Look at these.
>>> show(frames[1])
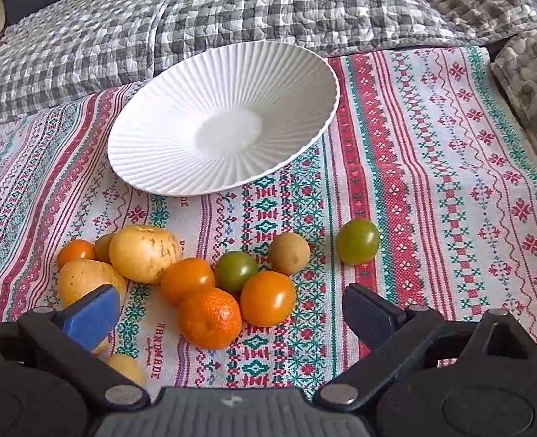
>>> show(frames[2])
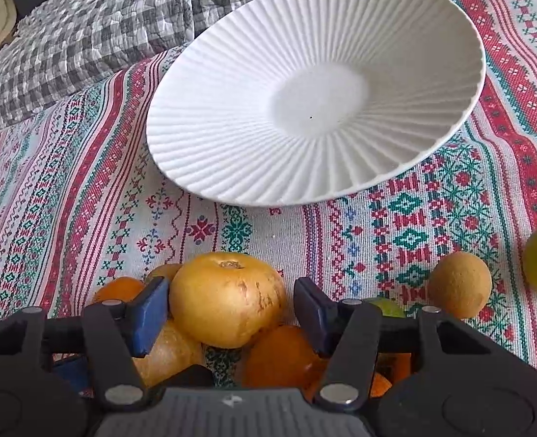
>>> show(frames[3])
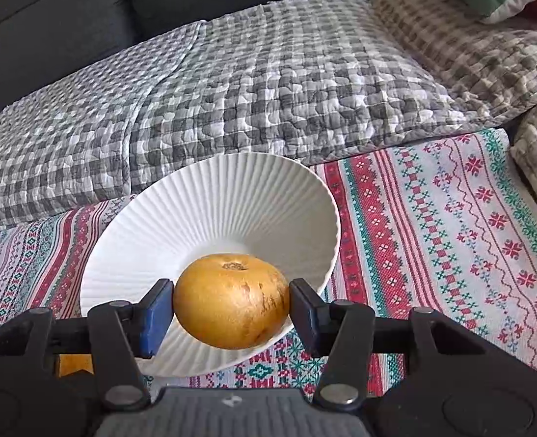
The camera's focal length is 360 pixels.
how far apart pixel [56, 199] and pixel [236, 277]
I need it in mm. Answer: 386
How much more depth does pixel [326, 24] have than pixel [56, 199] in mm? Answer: 109
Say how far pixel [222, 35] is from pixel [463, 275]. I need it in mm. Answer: 597
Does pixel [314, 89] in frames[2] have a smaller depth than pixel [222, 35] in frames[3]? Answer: Yes.
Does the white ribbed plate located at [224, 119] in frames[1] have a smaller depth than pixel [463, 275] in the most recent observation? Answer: No.
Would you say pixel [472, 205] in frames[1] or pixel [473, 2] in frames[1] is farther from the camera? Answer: pixel [473, 2] in frames[1]
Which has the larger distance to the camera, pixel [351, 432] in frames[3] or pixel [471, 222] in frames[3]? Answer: pixel [471, 222] in frames[3]
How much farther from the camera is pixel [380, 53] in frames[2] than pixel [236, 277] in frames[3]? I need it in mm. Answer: 87
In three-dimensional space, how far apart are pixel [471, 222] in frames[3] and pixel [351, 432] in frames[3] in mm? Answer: 254
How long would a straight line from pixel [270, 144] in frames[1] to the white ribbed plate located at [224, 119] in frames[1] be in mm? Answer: 76
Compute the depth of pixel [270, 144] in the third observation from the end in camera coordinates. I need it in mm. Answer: 297
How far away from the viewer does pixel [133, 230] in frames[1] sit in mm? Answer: 241
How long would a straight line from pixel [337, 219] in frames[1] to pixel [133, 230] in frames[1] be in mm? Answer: 144
